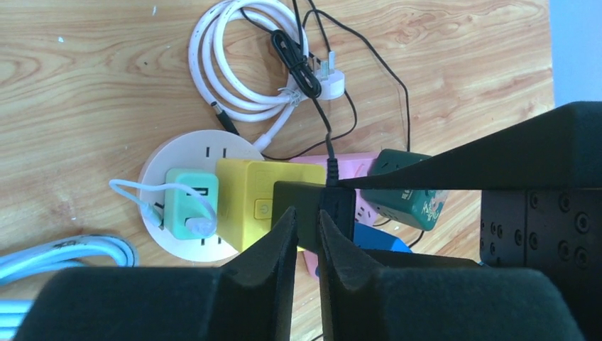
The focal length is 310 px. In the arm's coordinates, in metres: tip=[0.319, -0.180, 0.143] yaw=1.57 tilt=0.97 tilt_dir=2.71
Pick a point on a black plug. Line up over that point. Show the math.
Black plug: at (312, 198)
Going straight down, the gripper lands at: (267, 201)
Offset right in the image ≈ 0.007 m
Offset up in the image ≈ 0.006 m
Image right, in the arm's axes = (cos(yaw), sin(yaw)) = (cos(1.57), sin(1.57)) = (0.001, 1.000)
Image up, in the arm's axes = (-sin(yaw), cos(yaw)) = (-1.000, 0.001)
Move = offset right · image right + offset up · image up = 0.007 · (0.001, 1.000) + 0.006 · (-1.000, 0.001) = (-0.006, 0.007) m
Goal = tip + move = (0.319, -0.180) + (-0.006, 0.007) = (0.313, -0.173) m
Length of the move = √((-0.006)² + 0.007²) = 0.009 m
Lined up before the move (within 0.02 m)? 0.009 < 0.02, so yes
